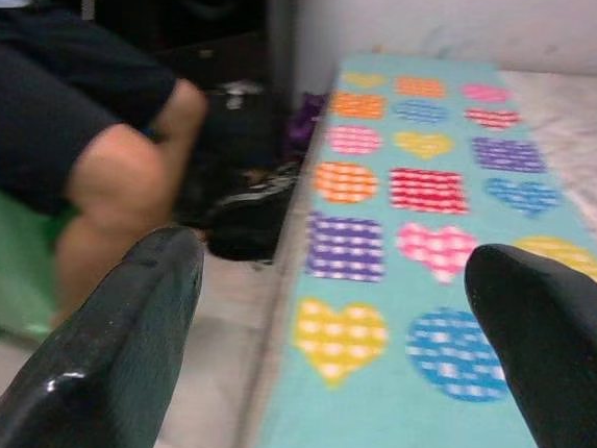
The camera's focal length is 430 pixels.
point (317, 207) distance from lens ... 0.724 m
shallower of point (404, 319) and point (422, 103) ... Point (404, 319)
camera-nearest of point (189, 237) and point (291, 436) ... Point (189, 237)
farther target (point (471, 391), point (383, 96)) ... Point (383, 96)
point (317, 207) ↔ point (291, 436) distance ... 0.386 m
